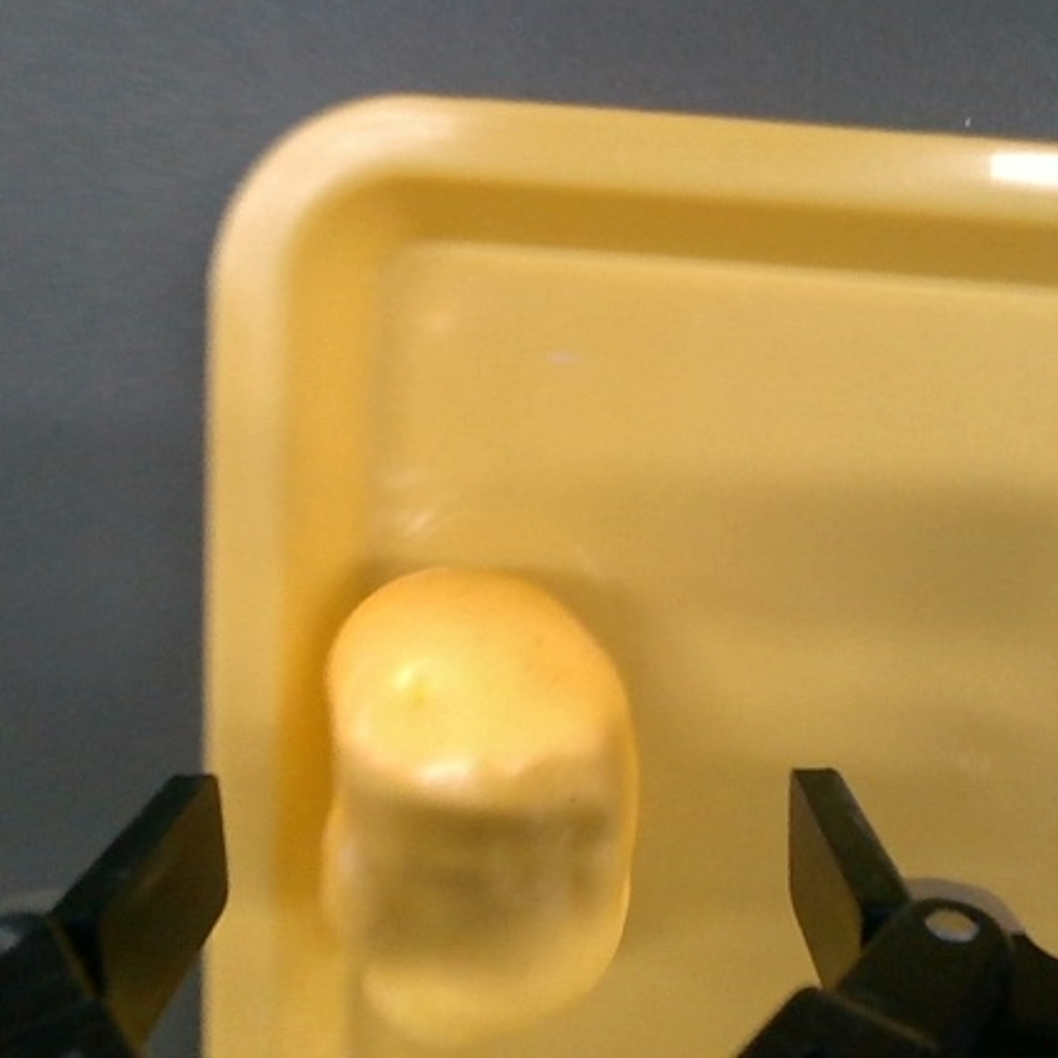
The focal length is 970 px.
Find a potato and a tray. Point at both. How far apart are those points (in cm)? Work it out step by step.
Potato: pixel (476, 796), depth ≈ 16.9 cm
Tray: pixel (886, 561), depth ≈ 21.5 cm
Difference across the image ≈ 9.4 cm
Depth difference = 21.5 - 16.9 = 4.6 cm
Total distance = √(difference across the image² + depth difference²) = √(9.4² + 4.6²) = 10.5 cm
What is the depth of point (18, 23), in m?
0.203
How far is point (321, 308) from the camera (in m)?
0.191
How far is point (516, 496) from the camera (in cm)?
21.3
